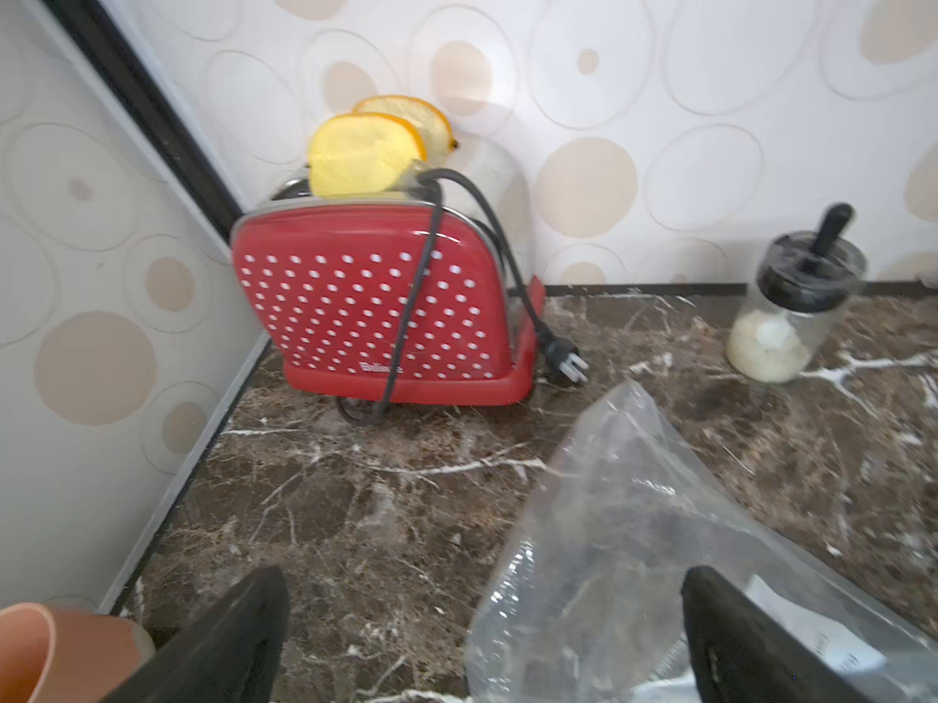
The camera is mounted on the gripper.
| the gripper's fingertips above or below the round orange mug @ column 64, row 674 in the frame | above |
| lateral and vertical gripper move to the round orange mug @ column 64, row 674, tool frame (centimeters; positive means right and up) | (-26.0, -19.0) |
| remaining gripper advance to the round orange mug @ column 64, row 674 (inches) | 3.2 |
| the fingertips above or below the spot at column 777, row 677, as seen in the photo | above |
